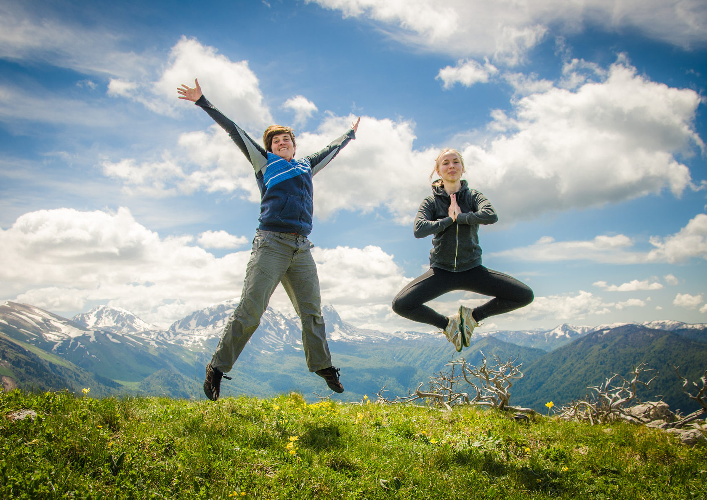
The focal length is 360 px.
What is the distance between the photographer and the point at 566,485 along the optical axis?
397 cm

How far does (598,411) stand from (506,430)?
4.43 metres

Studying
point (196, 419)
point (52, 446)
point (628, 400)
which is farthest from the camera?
point (628, 400)

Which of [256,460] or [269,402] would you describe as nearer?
[256,460]

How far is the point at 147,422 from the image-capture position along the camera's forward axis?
4062mm

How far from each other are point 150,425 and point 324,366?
2360 mm

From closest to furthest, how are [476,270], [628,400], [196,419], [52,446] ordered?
1. [52,446]
2. [196,419]
3. [476,270]
4. [628,400]

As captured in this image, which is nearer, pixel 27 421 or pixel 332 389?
pixel 27 421

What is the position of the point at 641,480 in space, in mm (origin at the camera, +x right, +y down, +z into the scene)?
(3400, 2718, 4203)

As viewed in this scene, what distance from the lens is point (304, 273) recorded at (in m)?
5.59

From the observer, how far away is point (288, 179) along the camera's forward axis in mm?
5656

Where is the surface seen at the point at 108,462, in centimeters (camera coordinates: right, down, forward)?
(-221, 192, 321)

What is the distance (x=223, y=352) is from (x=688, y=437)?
7409 mm

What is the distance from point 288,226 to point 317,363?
213cm

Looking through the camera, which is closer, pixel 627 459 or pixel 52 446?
pixel 52 446

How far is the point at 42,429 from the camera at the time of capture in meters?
3.49

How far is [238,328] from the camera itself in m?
4.95

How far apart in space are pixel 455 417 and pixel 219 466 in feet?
13.3

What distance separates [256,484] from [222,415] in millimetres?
1389

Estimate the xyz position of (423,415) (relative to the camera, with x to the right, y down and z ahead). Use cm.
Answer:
(118, 278, 596)

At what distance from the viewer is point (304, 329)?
18.8ft

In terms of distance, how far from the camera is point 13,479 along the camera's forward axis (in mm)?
2590

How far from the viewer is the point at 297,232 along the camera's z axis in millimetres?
5496
